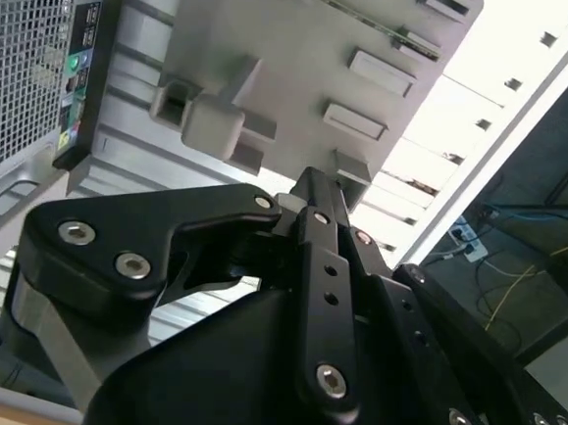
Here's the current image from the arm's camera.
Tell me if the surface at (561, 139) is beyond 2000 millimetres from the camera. no
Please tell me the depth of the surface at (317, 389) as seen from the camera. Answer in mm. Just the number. 63
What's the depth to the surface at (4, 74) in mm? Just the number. 226
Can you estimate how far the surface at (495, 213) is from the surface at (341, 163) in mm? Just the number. 1138
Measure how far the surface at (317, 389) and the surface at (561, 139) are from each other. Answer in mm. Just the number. 1385
